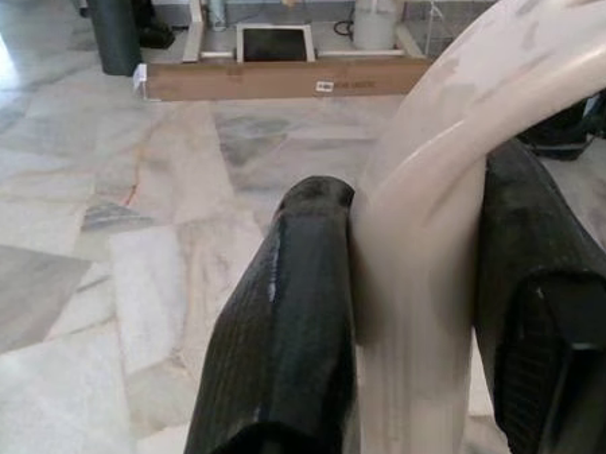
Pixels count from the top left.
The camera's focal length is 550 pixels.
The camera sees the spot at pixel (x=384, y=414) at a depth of 0.098 m.
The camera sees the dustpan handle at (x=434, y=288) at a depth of 0.076 m.
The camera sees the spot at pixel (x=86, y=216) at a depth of 1.215 m.
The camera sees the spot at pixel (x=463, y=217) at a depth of 0.070 m.
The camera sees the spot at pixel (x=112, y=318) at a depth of 1.003 m.
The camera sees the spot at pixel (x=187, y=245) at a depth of 1.143 m.
